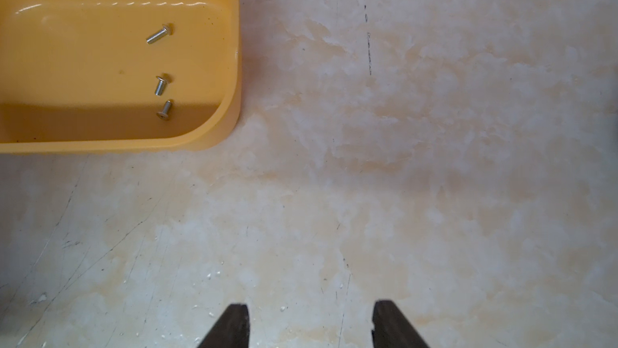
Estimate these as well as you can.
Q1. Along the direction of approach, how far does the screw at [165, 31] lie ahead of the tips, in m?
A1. 0.224

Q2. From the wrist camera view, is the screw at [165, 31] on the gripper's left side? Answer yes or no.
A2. Yes

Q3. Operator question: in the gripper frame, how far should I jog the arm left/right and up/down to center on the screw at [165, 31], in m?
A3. left by 0.139 / up by 0.084

